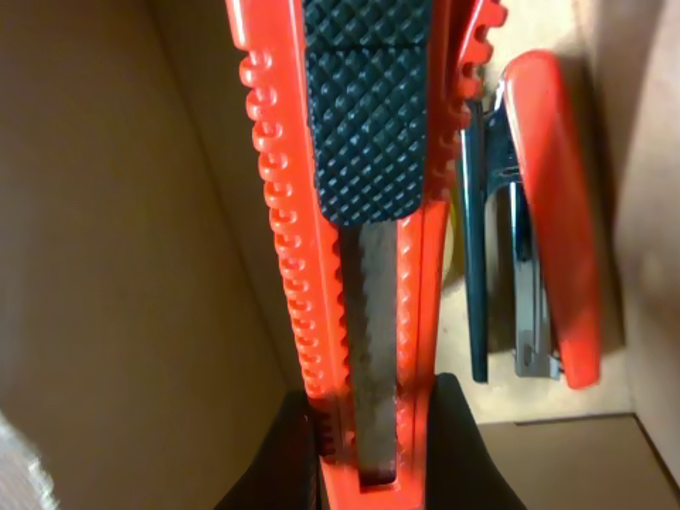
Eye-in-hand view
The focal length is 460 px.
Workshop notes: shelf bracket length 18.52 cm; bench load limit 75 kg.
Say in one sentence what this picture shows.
A gripper's dark fingers hold a red and black utility knife above an open box with a red-handled stapler-like tool inside.

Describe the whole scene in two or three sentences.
A red utility knife with a dark slider is close to the camera, with its lower end between two dark gripper fingers. Below it is a brown, cardboard-like box holding an object with red, black and silver metal parts. Part of something light and shiny shows at the lower left edge.

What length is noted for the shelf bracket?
18.52 cm

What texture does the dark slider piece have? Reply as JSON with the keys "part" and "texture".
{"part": "dark slider", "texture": "raised crosshatched diamond pattern"}

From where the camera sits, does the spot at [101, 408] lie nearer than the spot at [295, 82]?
Nope.

